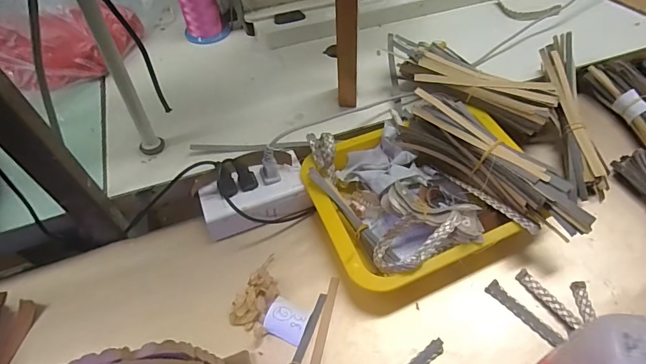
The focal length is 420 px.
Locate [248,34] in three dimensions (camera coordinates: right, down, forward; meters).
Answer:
(-0.114, -0.233, 0.675)

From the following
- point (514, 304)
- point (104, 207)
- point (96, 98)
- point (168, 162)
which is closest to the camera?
point (514, 304)

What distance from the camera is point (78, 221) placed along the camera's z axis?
18.63 inches

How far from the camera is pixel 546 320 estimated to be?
1.288 ft

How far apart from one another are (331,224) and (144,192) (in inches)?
8.85

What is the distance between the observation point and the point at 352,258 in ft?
1.36

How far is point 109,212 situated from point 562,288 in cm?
49.0

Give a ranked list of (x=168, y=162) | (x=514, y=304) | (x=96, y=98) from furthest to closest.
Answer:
(x=96, y=98), (x=168, y=162), (x=514, y=304)

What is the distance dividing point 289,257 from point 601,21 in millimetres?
625

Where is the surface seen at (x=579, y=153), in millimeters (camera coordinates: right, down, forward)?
(314, -35, 479)

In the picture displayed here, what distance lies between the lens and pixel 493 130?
512 millimetres

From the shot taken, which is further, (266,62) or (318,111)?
(266,62)

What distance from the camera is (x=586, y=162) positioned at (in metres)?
0.47

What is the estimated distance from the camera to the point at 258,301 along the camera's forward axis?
425 millimetres

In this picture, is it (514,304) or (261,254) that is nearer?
(514,304)

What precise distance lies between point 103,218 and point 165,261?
0.258 feet

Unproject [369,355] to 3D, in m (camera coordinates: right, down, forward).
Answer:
(0.045, 0.165, 0.391)

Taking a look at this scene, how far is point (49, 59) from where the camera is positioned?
1.916 feet

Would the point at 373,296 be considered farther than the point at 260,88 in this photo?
No

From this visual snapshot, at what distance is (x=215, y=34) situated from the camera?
2.210 feet

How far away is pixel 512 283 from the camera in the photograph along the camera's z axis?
420 millimetres

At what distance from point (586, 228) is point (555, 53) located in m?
0.27

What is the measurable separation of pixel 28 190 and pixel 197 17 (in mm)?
345
